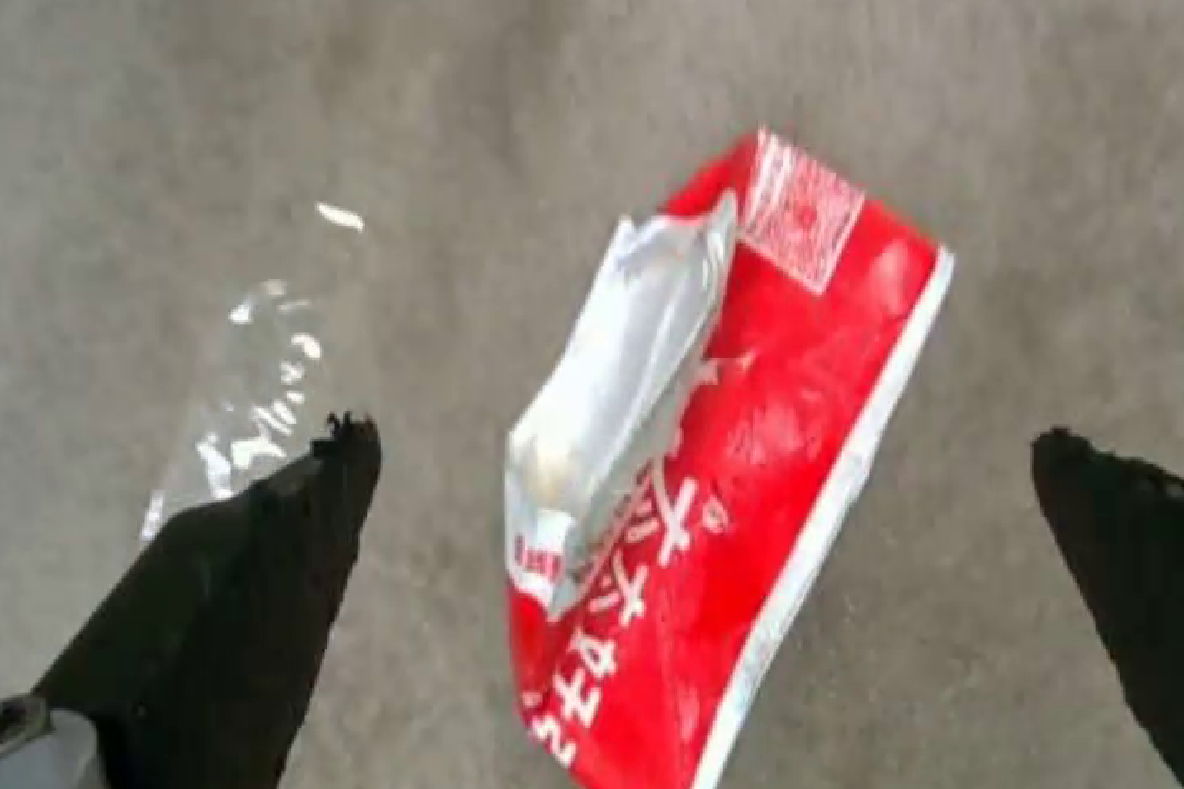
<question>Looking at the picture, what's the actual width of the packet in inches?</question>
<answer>3.8 inches</answer>
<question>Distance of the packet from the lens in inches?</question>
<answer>9.0 inches</answer>
